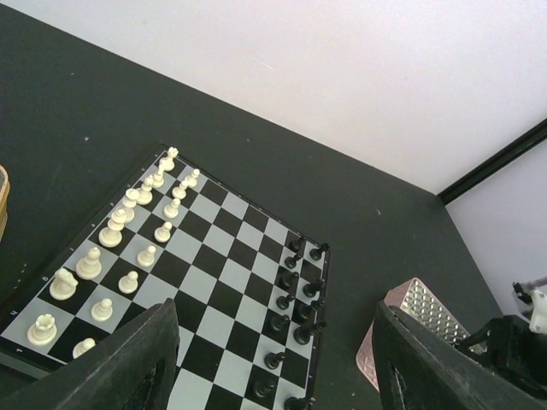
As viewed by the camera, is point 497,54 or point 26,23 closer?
point 26,23

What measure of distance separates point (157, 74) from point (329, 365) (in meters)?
0.493

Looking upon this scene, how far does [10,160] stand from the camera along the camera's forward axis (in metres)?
0.321

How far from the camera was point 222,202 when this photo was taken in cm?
42.4

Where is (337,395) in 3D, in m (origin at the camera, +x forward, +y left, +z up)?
(0.370, -0.069, -0.210)

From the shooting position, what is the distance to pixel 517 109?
72.9cm

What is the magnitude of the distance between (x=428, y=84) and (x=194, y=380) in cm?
64.8

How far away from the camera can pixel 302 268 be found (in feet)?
1.422

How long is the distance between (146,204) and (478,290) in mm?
692

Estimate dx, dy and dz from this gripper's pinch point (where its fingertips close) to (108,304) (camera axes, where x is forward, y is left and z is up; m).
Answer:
(0.164, 0.131, -0.043)

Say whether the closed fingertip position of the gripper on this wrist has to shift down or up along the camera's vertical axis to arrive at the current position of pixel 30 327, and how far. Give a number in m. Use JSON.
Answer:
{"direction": "down", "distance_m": 0.053}

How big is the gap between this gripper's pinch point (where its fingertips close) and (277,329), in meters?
0.274

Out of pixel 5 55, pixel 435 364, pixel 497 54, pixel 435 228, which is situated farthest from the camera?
pixel 435 228

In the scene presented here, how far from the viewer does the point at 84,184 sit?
1.145ft

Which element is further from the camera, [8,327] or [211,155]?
[211,155]

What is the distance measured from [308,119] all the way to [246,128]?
0.158 metres

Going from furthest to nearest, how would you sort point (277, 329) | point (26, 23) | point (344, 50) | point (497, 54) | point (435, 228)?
point (435, 228)
point (497, 54)
point (344, 50)
point (26, 23)
point (277, 329)

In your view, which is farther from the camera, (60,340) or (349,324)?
(349,324)

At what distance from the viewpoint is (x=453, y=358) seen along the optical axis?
0.062m

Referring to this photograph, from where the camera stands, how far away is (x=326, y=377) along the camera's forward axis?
0.376 m

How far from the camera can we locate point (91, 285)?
281 millimetres

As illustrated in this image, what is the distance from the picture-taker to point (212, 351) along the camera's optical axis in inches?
12.06

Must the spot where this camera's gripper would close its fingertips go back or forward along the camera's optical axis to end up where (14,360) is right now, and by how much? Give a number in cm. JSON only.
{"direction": "forward", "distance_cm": 13.3}

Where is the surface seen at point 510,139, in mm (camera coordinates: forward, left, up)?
(803, -571, 163)

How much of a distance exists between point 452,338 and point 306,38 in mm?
526

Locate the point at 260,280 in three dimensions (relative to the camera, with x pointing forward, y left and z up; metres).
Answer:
(0.383, 0.017, -0.084)

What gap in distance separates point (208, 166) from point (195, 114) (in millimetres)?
111
